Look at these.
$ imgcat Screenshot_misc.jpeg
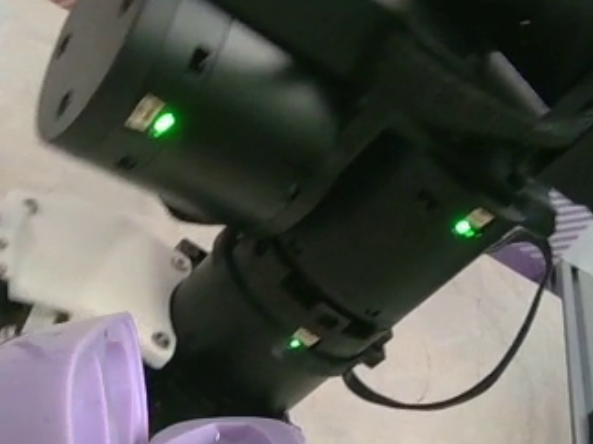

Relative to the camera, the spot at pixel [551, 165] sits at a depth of 6.4 inches.
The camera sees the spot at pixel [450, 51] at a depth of 6.2 inches.
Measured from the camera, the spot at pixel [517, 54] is 6.7 inches away.
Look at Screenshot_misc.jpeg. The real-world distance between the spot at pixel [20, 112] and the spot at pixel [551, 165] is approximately 16.9 inches.
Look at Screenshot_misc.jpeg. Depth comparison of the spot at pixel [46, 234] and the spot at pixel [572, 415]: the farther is the spot at pixel [572, 415].
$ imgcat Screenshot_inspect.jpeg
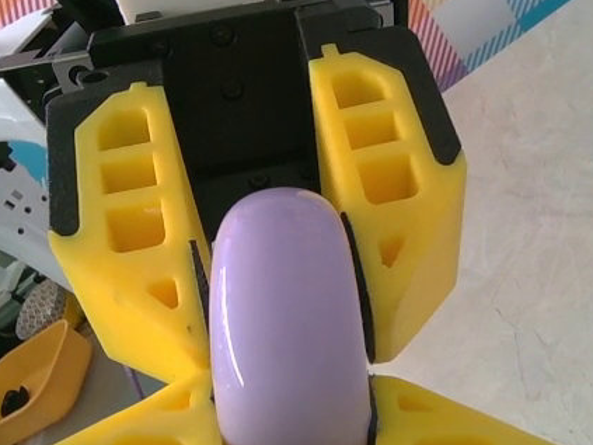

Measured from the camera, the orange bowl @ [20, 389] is 37.4 inches away.
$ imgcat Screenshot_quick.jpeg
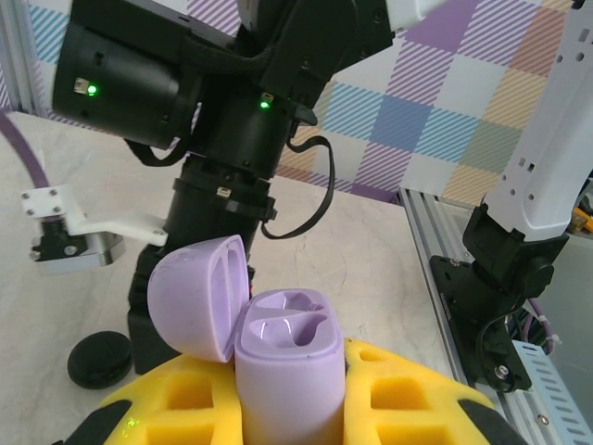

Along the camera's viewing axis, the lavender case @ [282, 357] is 2.2 inches out.
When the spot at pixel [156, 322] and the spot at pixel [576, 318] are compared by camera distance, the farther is the spot at pixel [576, 318].
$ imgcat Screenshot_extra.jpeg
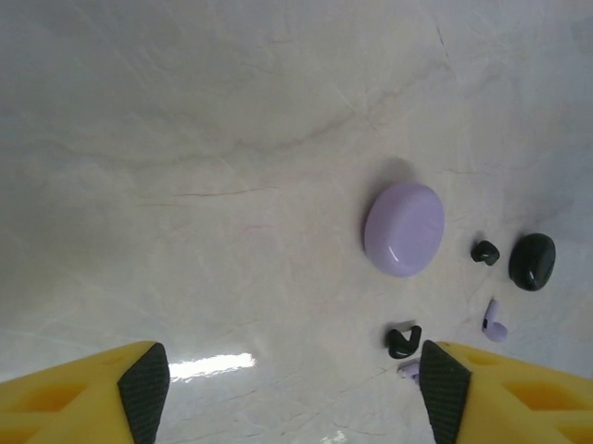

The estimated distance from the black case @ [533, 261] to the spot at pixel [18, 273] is 12.9 inches.
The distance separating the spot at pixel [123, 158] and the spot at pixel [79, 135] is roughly 0.5 inches.
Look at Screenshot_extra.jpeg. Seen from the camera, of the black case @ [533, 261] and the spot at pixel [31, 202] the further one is the black case @ [533, 261].
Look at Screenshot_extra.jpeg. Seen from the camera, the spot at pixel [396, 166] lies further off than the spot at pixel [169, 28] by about 3.1 inches.
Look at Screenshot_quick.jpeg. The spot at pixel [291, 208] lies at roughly 22.5 inches from the camera.
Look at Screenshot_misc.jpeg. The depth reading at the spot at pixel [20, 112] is 19.8 inches.
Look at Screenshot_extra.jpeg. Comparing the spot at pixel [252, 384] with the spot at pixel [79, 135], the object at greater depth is the spot at pixel [252, 384].
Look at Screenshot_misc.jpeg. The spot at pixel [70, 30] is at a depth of 6.7 inches.
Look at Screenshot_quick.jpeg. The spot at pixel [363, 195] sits 29.0 inches from the camera.
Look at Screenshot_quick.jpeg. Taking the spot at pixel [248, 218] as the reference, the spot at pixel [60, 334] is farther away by 3.9 inches.
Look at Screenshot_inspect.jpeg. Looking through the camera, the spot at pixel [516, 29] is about 29.2 inches away.
